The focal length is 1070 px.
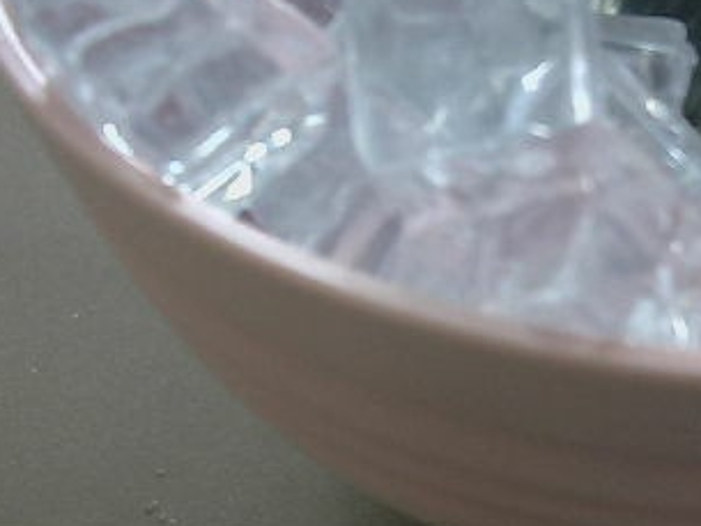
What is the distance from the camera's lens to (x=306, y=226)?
0.375 ft

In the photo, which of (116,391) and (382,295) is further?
(116,391)

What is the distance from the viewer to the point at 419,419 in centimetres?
10.8

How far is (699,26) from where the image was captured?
166 millimetres

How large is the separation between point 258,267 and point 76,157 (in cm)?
2.1

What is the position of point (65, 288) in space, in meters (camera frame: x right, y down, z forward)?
(-0.065, 0.006, 0.254)

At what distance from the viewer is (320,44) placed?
121mm

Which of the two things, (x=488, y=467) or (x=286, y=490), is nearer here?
(x=488, y=467)

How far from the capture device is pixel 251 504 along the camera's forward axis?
0.214 metres

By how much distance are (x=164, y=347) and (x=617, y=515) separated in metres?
0.145

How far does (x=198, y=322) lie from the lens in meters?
0.122

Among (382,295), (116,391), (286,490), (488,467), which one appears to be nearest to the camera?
(382,295)

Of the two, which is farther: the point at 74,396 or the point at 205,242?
the point at 74,396

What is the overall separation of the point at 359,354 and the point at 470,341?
14 mm

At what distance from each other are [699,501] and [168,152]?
0.071m

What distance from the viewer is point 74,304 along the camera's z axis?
0.251 meters

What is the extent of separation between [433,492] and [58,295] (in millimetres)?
150

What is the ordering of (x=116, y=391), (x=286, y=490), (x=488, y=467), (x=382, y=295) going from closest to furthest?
(x=382, y=295)
(x=488, y=467)
(x=286, y=490)
(x=116, y=391)

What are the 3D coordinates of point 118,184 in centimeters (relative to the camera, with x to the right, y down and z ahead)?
(-2.1, -0.7, 9.9)

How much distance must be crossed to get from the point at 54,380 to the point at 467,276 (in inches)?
6.20

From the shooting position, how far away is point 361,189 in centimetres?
11.2

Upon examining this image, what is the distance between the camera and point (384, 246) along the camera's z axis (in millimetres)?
109

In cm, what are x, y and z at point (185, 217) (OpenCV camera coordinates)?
(-1.4, -0.4, 9.4)
